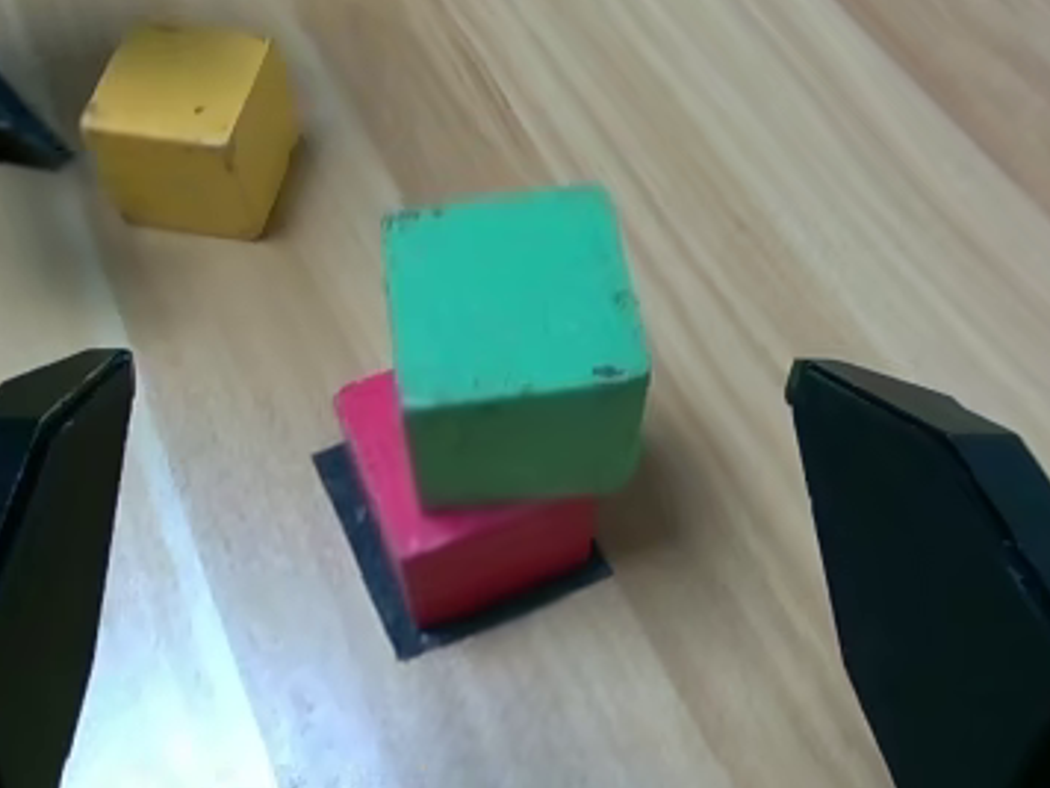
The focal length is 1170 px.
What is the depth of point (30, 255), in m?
0.313
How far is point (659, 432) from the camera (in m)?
0.264
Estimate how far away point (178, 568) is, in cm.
25.9
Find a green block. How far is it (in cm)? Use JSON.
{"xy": [520, 355], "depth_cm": 19.0}
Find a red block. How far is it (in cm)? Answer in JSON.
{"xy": [470, 559], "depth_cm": 22.5}
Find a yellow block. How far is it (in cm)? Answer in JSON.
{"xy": [187, 125], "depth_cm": 27.9}
